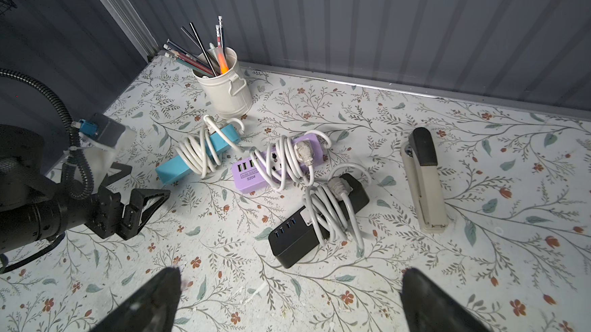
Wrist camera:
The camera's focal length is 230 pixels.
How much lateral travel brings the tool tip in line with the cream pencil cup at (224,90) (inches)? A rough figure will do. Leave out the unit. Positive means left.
6

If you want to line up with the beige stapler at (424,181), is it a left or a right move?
right

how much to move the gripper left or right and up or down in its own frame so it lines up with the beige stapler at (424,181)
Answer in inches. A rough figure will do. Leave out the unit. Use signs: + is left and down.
-8, 4

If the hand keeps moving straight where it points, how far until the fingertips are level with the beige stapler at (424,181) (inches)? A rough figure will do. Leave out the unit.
9

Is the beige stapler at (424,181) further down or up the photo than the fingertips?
Up

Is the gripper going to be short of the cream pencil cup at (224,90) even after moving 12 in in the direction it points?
Yep

